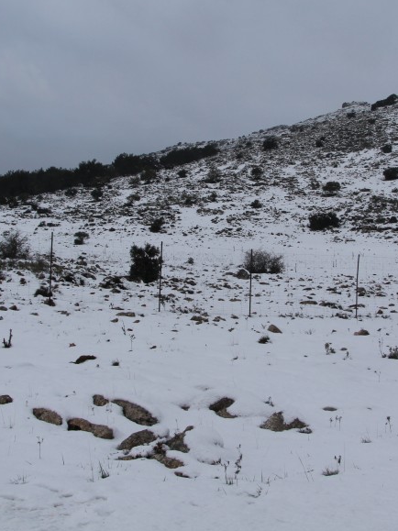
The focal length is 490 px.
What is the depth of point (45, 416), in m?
6.070
